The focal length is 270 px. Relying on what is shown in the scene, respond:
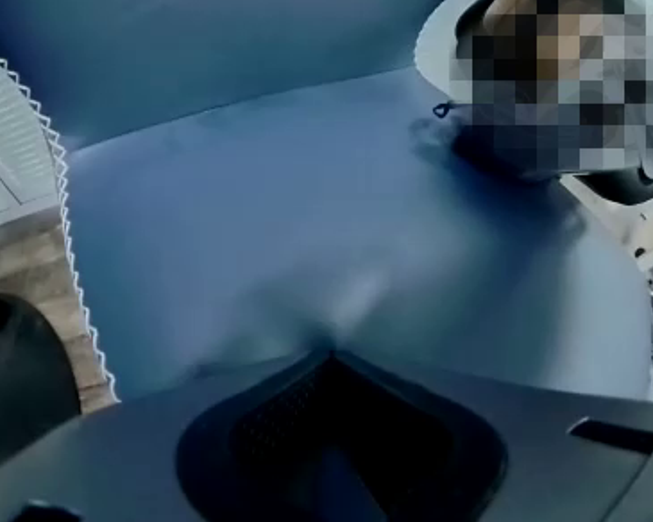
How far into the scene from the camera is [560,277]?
0.16 m

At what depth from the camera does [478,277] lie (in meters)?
0.15

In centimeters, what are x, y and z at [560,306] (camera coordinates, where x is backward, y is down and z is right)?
(-14.6, 3.5, 15.2)

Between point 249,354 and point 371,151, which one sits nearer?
point 249,354

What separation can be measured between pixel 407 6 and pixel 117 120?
0.27 m

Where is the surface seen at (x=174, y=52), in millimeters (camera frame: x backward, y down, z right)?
(-118, -121, -91)

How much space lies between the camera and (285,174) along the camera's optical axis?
0.15 m

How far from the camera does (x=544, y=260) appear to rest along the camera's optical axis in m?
0.16

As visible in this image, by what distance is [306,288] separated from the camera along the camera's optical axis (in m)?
0.13

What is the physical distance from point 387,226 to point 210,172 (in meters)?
0.11

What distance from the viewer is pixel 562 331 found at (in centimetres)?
13.8

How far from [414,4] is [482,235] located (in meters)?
0.23

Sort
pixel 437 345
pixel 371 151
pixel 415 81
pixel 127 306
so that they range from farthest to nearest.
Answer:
pixel 415 81 > pixel 371 151 > pixel 437 345 > pixel 127 306

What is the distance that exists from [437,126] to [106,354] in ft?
0.91

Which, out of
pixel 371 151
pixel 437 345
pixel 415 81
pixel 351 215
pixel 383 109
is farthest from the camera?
pixel 415 81

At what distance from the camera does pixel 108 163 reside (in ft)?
0.42

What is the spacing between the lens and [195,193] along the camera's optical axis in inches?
5.33

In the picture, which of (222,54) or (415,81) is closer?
(222,54)

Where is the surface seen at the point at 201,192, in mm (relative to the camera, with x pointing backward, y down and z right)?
(-136, -37, -69)

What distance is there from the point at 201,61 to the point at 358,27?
0.14m

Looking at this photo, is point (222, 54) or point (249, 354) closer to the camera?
point (249, 354)

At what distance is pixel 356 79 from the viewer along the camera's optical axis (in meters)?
0.22

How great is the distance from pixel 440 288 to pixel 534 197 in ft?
0.46
